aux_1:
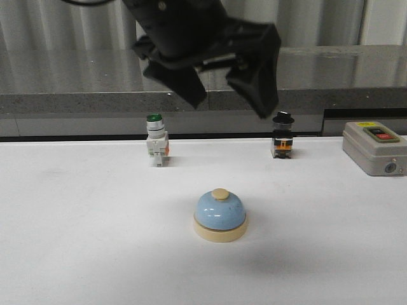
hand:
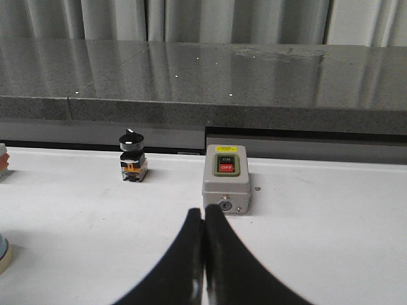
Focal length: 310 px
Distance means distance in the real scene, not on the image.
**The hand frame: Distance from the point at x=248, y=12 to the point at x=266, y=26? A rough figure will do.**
About 0.08 m

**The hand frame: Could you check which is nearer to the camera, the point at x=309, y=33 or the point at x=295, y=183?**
The point at x=295, y=183

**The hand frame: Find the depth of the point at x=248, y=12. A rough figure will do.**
About 1.11 m

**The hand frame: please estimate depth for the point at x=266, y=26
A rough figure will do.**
About 1.11 m

